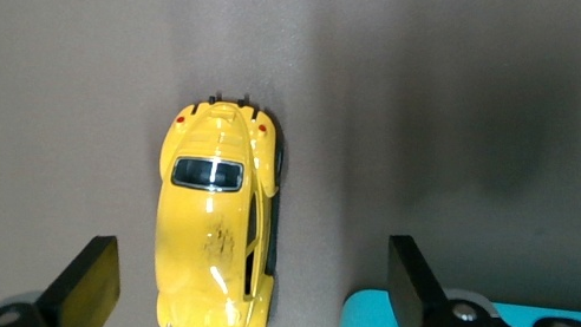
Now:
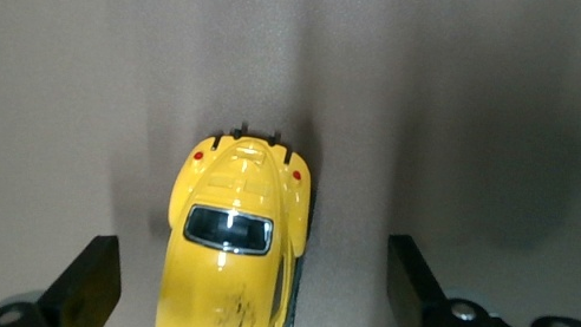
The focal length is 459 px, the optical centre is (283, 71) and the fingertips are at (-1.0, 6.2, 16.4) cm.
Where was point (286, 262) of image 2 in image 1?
[258, 199]
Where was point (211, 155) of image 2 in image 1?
[191, 118]
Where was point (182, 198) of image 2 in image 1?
[169, 154]
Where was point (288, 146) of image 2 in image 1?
[255, 107]
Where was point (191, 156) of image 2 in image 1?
[175, 121]
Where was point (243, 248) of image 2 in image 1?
[219, 187]
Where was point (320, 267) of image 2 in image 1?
[294, 207]
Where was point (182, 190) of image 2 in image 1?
[169, 148]
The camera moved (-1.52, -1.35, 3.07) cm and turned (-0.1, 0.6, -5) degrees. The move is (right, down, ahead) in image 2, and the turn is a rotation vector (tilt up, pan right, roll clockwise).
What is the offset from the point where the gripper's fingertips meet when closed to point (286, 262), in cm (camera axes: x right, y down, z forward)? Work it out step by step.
Same point in image 1: (258, 199)
Lens distortion: small
Without the rotation = (258, 199) rotated by (0.1, -0.6, 5) degrees = (242, 195)
Disparity in y = 195 − 262 = -67 px
Pixels from centre = 195 − 71 = 124 px
Depth = (focal length × move down − pixels from centre × move ahead) ÷ disparity = (459 × (-1.35) − 124 × 3.07) ÷ (-67) = (-619.65 − 380.68) ÷ (-67) = -1000.33 ÷ (-67) = 14.9 cm
Right of the camera = (x − centre x) × depth ÷ focal length = (286 − 283) × 14.9 ÷ 459 = 0.1 cm
Down from the camera = (y − centre y) × depth ÷ focal length = (262 − 71) × 14.9 ÷ 459 = 6.2 cm
From the fingertips = (right, down, depth) − fingertips = (0.1, 6.2, 14.9) − (-1.0, 6.2, 16.4) = (1.1, 0.0, -1.5) cm
Between the fingers? yes
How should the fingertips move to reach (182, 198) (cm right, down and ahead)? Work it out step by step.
Same point in image 1: (169, 154)
Lens distortion: small
Without the rotation = (169, 154) rotated by (0.1, -0.6, 5) degrees = (157, 143)
Disparity in y = 143 − 198 = -55 px
Pixels from centre = 143 − 71 = 72 px
Depth = (focal length × move down − pixels from centre × move ahead) ÷ disparity = (459 × (-1.35) − 72 × 3.07) ÷ (-55) = (-619.65 − 221.04) ÷ (-55) = -840.69 ÷ (-55) = 15.3 cm
Right of the camera = (x − centre x) × depth ÷ focal length = (182 − 283) × 15.3 ÷ 459 = -3.4 cm
Down from the camera = (y − centre y) × depth ÷ focal length = (198 − 71) × 15.3 ÷ 459 = 4.2 cm
From the fingertips = (right, down, depth) − fingertips = (-3.4, 4.2, 15.3) − (-1.0, 6.2, 16.4) = (-2.4, -2.0, -1.1) cm
Between the fingers? no
